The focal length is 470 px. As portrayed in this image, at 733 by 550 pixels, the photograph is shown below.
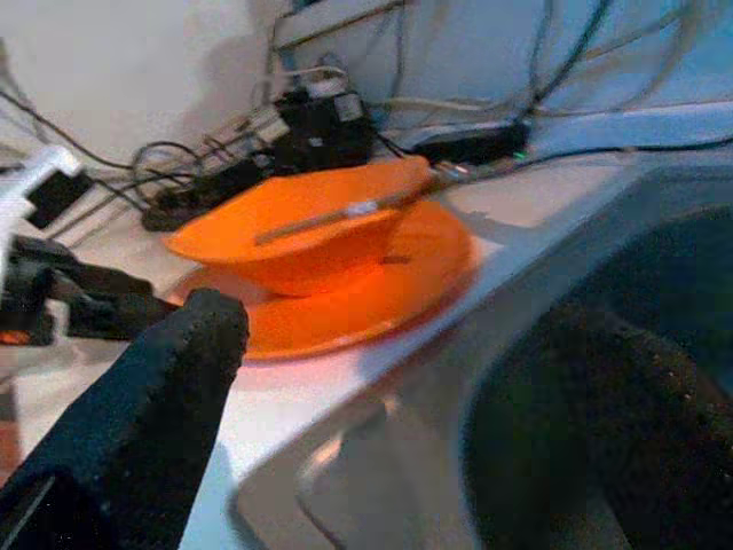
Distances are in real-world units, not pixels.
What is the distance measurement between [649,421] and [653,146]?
432 mm

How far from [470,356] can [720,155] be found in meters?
0.31

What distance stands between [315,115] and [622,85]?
0.39 metres

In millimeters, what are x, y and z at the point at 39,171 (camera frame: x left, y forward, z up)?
(173, 243, 52)

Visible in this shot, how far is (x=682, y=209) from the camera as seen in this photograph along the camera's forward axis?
0.32m

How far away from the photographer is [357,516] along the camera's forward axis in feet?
0.54

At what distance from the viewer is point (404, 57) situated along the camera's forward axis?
1.998ft

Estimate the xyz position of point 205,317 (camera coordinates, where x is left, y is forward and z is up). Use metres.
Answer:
(0.029, 0.084, -0.009)

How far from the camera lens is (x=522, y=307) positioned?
0.26 m

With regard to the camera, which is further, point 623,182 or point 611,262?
point 623,182

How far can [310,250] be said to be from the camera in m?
0.27

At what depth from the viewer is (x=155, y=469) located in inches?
2.41

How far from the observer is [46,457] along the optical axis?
0.05 metres

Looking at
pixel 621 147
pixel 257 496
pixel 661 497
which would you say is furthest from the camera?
pixel 621 147

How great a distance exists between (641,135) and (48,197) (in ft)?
1.56

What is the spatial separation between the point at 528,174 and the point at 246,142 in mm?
523

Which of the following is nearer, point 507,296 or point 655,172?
point 507,296

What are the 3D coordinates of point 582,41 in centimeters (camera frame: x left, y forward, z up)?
(-17.8, 37.2, 18.5)

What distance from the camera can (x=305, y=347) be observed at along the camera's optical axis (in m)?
0.26

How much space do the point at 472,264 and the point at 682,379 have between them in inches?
9.84

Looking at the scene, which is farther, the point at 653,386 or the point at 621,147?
the point at 621,147

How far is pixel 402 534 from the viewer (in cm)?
15.6

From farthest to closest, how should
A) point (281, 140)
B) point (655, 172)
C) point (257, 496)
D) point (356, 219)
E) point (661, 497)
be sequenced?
point (281, 140) → point (655, 172) → point (356, 219) → point (257, 496) → point (661, 497)
